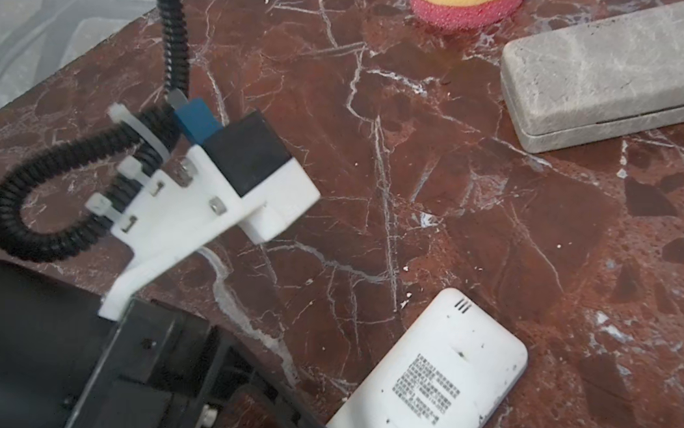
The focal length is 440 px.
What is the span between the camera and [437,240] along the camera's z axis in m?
0.257

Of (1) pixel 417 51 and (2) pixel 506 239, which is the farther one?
(1) pixel 417 51

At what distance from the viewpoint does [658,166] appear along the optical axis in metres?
0.244

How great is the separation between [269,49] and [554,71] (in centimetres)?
24.0

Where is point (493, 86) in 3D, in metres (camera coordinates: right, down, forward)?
(0.111, -0.086, 0.308)

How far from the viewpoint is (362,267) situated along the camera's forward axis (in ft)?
0.856

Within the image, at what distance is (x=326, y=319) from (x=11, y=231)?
0.143m

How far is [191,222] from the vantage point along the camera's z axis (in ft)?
0.602

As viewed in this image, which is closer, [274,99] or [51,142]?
[274,99]

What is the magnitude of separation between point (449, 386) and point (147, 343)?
130 mm

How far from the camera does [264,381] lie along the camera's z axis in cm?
16.3

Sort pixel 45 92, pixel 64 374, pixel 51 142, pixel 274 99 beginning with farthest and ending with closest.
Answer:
pixel 45 92 > pixel 51 142 > pixel 274 99 > pixel 64 374

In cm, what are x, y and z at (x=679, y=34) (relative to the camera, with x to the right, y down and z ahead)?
(20.6, -10.2, 24.6)

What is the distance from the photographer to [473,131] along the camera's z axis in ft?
0.959

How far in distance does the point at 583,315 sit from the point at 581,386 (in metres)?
0.034

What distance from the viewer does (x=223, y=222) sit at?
0.576ft

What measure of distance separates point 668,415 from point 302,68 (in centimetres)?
32.5

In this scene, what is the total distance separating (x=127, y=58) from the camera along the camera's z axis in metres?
0.436

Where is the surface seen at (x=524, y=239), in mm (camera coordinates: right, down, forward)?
(106, 14, 243)

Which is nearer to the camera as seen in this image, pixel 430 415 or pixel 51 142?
pixel 430 415

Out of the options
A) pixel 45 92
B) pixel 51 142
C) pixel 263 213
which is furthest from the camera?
pixel 45 92

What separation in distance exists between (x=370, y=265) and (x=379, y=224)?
2.6 cm

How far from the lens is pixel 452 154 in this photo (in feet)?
0.940
